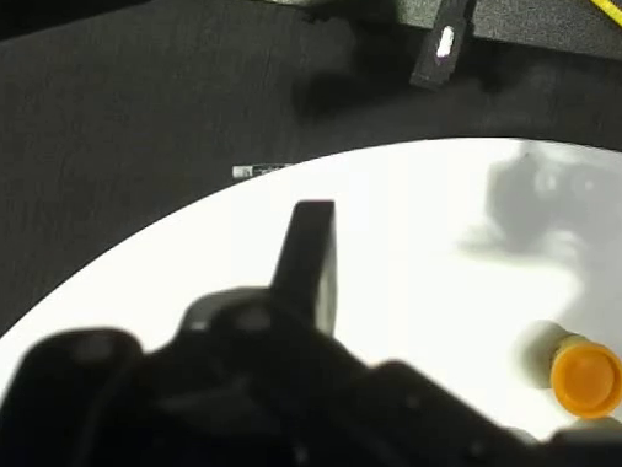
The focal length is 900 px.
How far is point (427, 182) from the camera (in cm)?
66.4
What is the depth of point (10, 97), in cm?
150.8
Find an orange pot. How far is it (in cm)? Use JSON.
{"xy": [589, 377], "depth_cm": 61.3}
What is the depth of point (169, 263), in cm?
66.2
